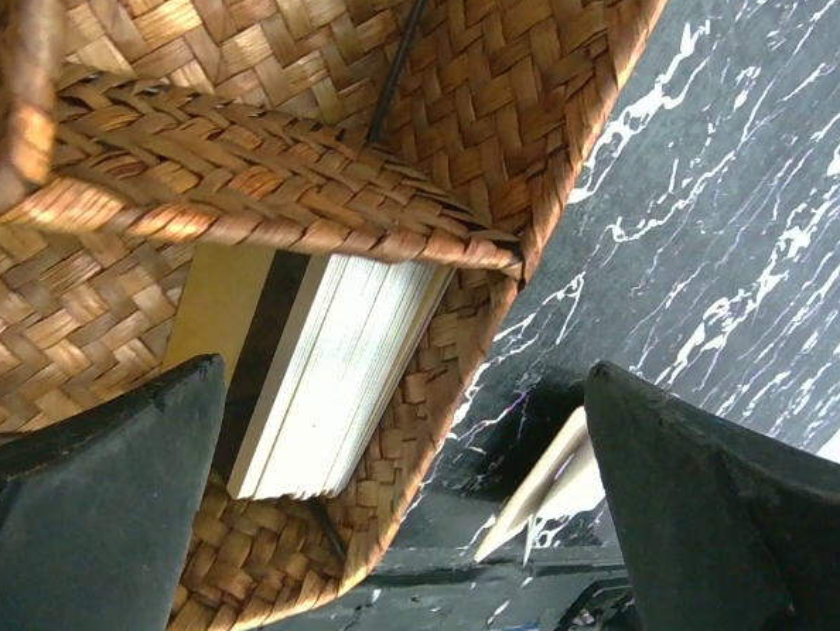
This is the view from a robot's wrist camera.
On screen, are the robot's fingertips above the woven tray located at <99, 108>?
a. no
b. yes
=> a.
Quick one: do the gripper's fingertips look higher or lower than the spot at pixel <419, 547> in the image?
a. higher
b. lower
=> a.
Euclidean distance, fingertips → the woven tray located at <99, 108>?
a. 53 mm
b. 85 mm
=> b.
